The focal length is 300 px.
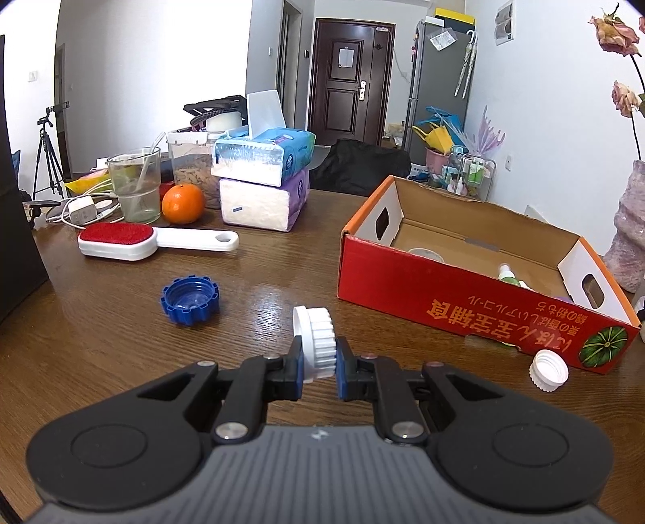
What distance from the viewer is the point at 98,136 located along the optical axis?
266.9 centimetres

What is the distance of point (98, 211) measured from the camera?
430 mm

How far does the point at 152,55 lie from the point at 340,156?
236.5cm

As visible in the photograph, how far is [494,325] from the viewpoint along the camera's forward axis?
0.778 ft

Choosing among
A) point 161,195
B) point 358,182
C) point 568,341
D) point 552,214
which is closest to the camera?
point 568,341

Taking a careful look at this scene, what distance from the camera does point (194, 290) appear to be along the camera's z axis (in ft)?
0.906

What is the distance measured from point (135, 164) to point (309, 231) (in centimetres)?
27.2

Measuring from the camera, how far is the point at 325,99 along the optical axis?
4.128 meters

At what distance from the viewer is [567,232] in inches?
13.71

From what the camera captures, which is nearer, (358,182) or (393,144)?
(358,182)

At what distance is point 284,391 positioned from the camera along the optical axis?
0.307ft

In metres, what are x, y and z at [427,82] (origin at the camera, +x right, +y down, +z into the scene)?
(1.013, -1.773, 2.346)

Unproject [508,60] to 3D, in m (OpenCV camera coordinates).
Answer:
(1.280, -1.426, 1.387)

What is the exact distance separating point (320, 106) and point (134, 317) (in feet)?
15.454

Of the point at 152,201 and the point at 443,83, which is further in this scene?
the point at 443,83

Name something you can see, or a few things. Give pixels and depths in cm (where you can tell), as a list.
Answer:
- glass cup [135, 186]
- wooden table [121, 343]: 21.7 cm
- white ribbed cap [317, 343]: 13.0 cm
- red cardboard box [464, 298]: 23.6 cm
- blue cap [190, 300]

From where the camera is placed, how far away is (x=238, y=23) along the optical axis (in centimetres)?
189.1

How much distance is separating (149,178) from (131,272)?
0.160m
